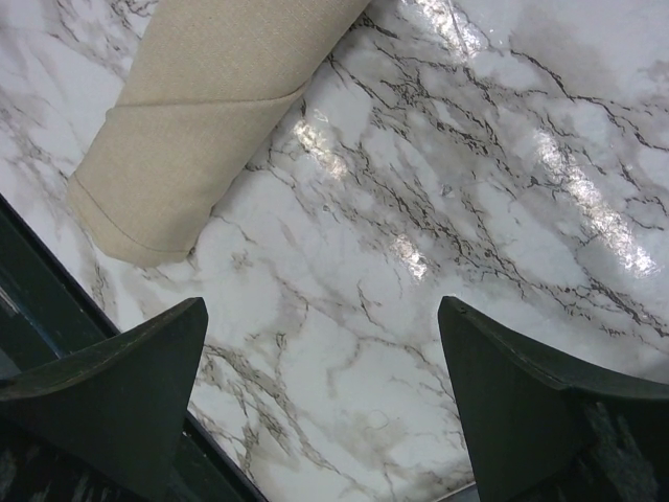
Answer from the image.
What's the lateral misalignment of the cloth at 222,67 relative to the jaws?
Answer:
5.2 centimetres left, more or less.
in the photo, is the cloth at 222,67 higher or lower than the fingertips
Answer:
The cloth at 222,67 is higher in the photo.
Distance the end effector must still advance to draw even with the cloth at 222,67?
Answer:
Around 12.8 centimetres forward.
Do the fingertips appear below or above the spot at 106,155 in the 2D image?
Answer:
In the 2D image, the fingertips are below the spot at 106,155.
